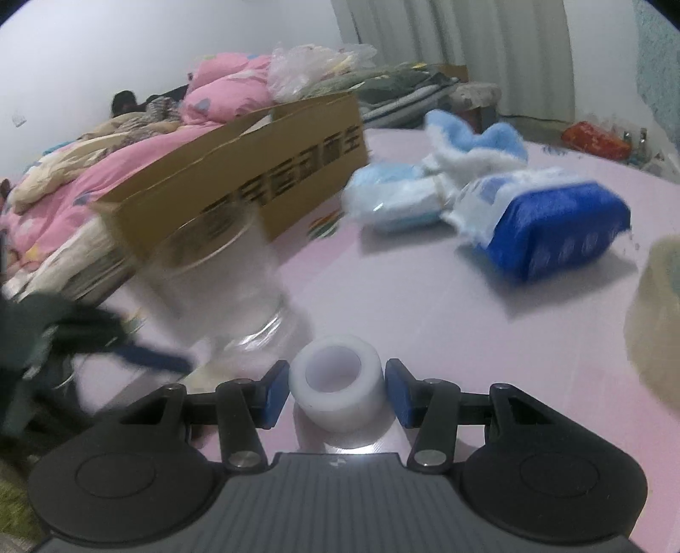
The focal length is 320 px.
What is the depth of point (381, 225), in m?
0.253
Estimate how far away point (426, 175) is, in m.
0.262
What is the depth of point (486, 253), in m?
0.188
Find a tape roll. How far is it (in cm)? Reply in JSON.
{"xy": [338, 404], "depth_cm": 11.6}
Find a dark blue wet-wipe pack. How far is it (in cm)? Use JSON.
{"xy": [542, 223], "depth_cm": 15.5}
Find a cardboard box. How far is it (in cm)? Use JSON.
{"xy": [291, 163], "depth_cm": 30.0}
